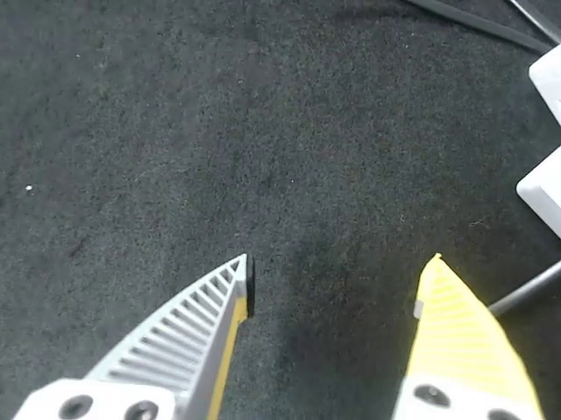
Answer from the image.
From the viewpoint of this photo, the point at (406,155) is 16 centimeters away.
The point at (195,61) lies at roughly 18 centimeters from the camera.
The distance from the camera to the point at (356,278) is 16 centimeters.
